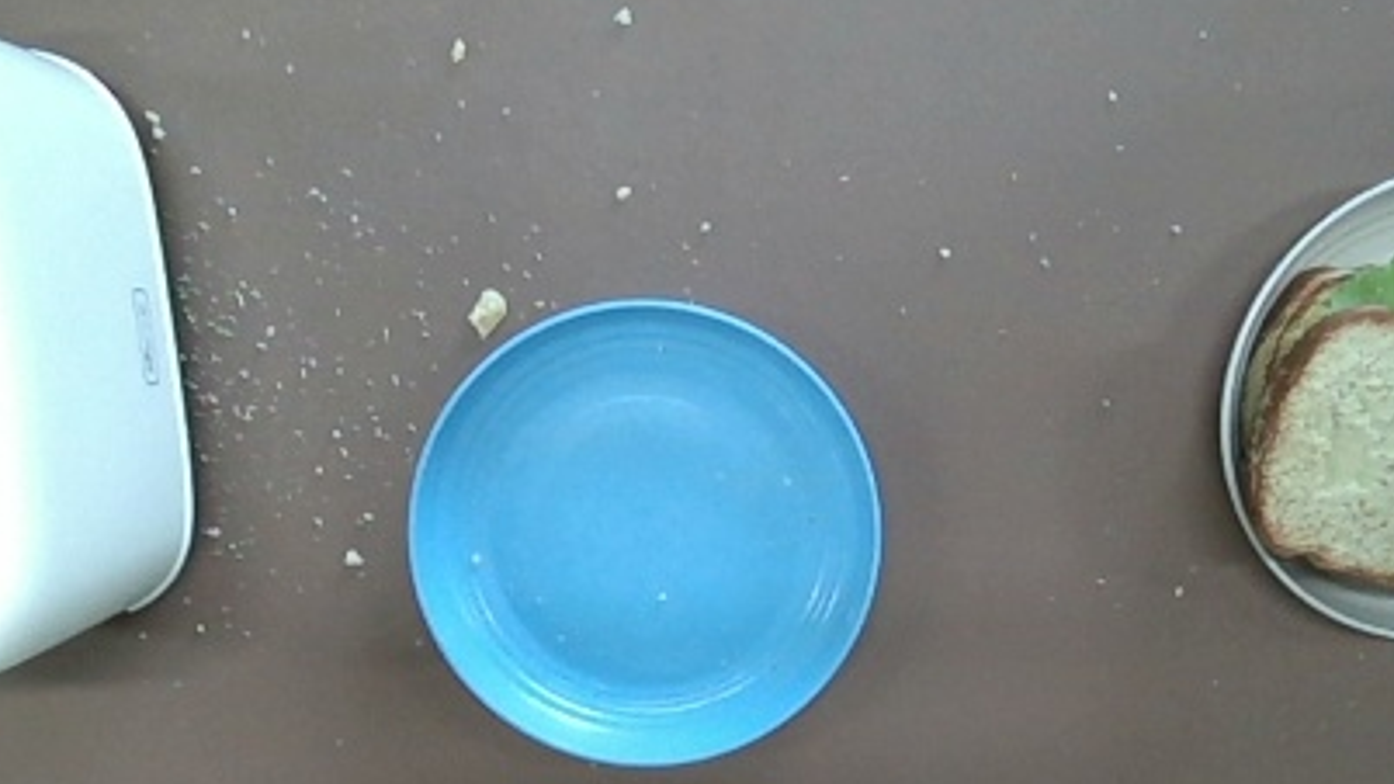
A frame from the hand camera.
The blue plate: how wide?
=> Approx. 19.7 cm
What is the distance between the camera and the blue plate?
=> Approx. 58.0 cm
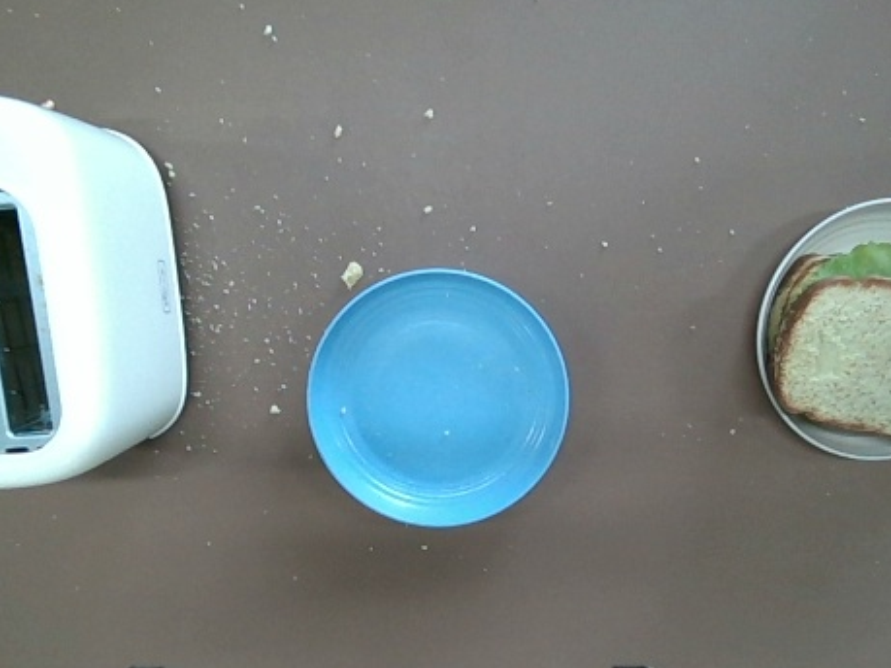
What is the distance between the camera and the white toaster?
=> Approx. 43.5 cm
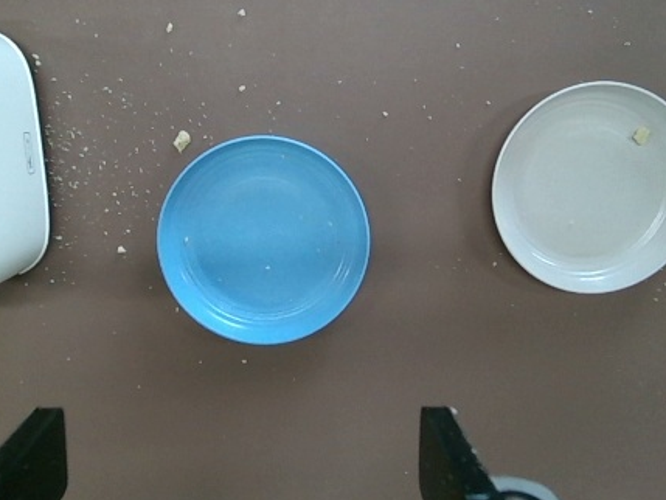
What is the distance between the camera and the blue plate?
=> Approx. 57.8 cm
